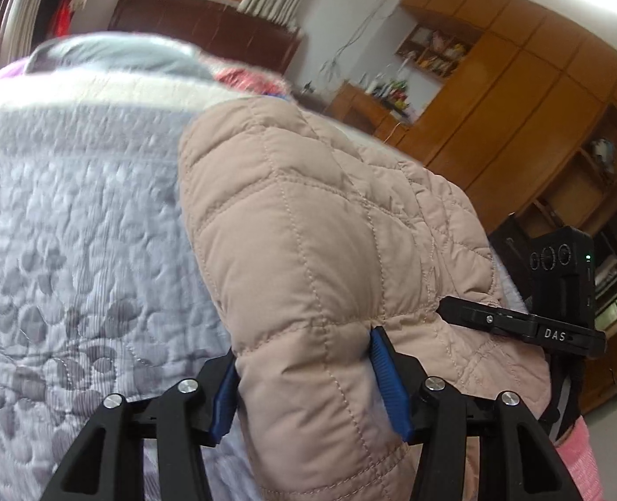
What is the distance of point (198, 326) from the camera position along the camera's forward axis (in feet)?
0.536

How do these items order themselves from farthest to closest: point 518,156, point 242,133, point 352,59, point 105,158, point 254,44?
point 352,59 > point 254,44 > point 518,156 > point 105,158 > point 242,133

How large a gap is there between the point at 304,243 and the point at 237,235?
0.030m

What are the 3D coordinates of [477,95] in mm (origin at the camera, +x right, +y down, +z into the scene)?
(1190, -1118, 1399)

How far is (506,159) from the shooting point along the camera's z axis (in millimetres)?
1293

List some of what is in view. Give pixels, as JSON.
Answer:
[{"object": "grey leaf-print quilt", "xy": [69, 236]}]

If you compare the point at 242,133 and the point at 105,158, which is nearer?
the point at 242,133

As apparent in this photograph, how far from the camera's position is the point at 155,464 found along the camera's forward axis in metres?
0.091

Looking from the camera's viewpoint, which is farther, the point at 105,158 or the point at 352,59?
the point at 352,59

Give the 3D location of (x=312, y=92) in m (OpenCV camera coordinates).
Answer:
(0.034, -1.616, 2.417)

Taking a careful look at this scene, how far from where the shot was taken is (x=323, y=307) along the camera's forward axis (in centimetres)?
10.4

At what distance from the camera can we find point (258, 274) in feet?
0.352

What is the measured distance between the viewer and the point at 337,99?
263.8 cm

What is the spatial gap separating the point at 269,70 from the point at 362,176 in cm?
257.8

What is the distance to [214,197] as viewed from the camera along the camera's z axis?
0.132m

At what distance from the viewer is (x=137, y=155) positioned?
0.233 metres

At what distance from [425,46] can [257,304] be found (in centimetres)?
327.8

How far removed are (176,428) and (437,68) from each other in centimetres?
306.9
